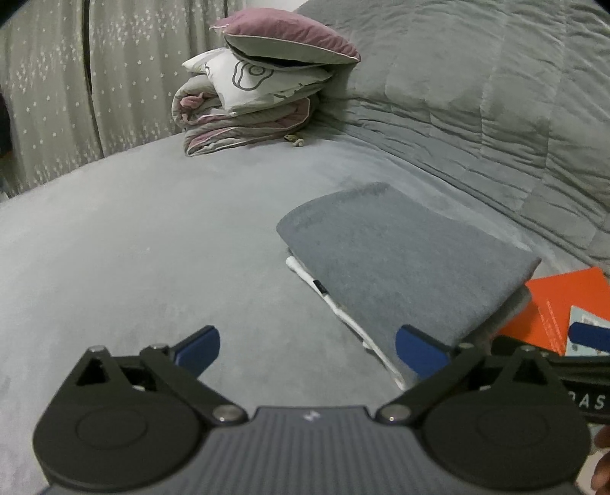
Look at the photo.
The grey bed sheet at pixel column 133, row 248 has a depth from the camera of 418 millimetres.
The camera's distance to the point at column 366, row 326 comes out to 252 millimetres.
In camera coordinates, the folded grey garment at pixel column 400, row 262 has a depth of 297 millimetres.
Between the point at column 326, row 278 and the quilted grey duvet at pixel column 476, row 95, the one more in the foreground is the point at column 326, row 278.
